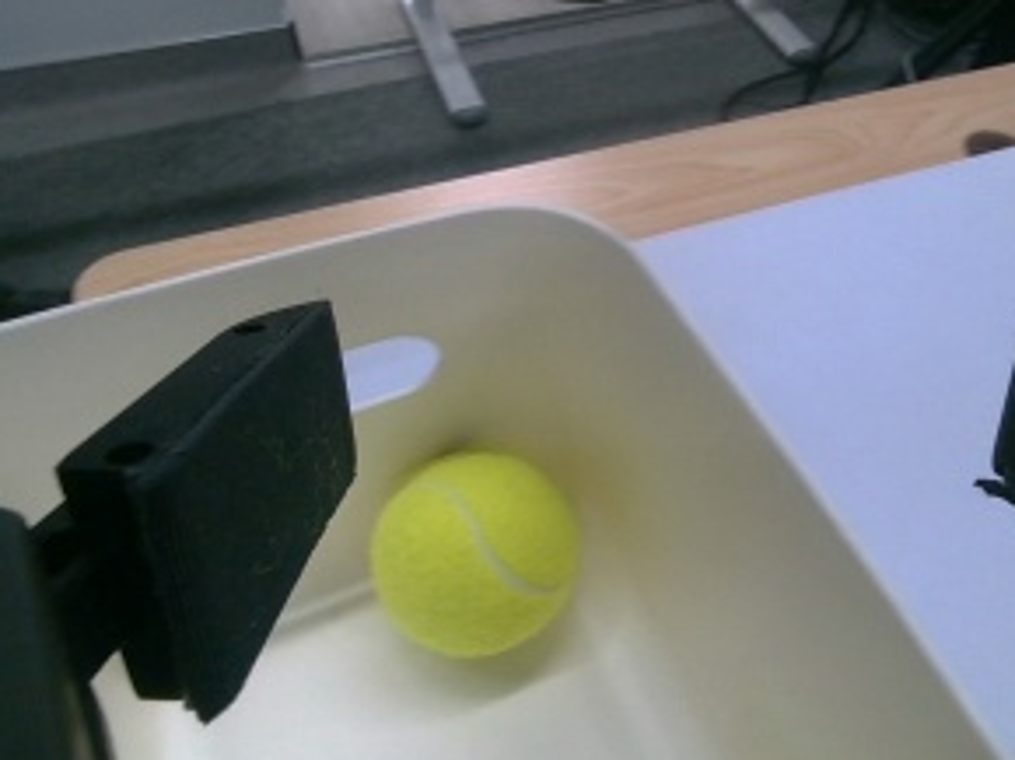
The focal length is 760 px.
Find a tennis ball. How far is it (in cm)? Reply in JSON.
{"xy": [474, 544], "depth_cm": 23.3}
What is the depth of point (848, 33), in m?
1.859
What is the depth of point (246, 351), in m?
0.081
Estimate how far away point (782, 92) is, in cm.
169.6
